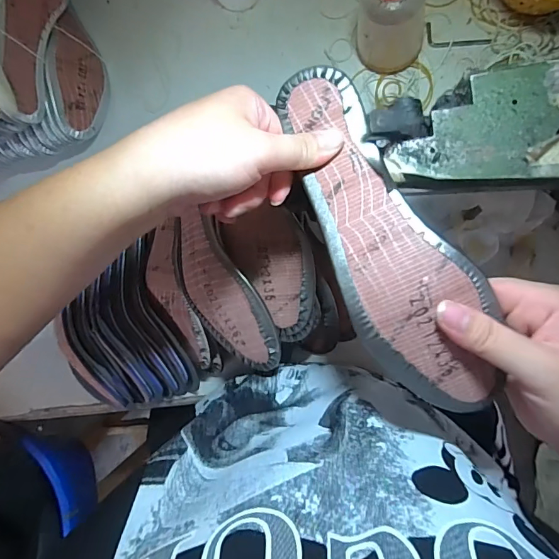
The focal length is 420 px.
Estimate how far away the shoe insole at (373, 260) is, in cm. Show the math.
Edges: (277, 94), (489, 403)
Physical size ≈ 22.5 cm
Size in pixels = sqrt((489 - 277)^2 + (403 - 94)^2) = 375 px
Depth = focal length * physical size / size in pixels = 420 * 22.5 / 375 = 25.2 cm
